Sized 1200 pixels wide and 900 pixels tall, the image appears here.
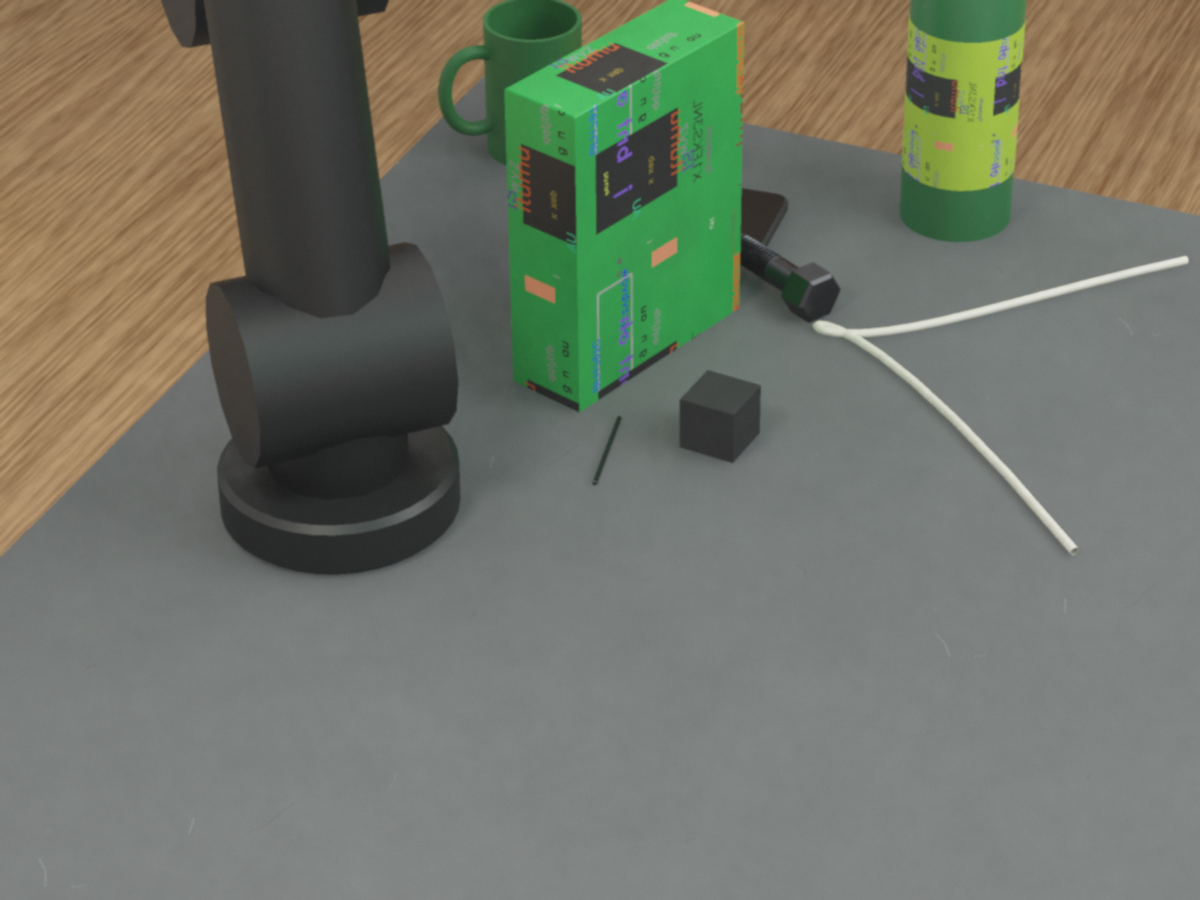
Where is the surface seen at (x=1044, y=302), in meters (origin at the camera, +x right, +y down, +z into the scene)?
(0.291, -0.097, 2.066)

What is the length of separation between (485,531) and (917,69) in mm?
460

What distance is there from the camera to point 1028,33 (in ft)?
13.783

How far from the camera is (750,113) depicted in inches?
158.51

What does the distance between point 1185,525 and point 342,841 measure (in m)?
0.551

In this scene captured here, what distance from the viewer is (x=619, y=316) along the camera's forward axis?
1.958 metres

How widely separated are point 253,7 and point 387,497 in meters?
0.301

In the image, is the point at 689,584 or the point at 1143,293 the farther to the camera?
the point at 1143,293

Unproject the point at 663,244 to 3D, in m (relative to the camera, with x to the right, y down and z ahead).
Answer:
(0.040, -0.128, 1.966)

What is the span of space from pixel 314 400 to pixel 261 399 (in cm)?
3.1

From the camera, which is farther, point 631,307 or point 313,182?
point 631,307

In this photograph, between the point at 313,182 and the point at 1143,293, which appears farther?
the point at 1143,293

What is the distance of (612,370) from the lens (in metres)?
1.974

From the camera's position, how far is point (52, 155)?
155.67 inches

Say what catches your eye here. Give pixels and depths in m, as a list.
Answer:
- box (624,200): 1.916 m

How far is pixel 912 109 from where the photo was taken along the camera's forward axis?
209.7 centimetres

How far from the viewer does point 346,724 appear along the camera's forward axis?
67.59 inches

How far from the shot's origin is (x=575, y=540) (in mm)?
1854
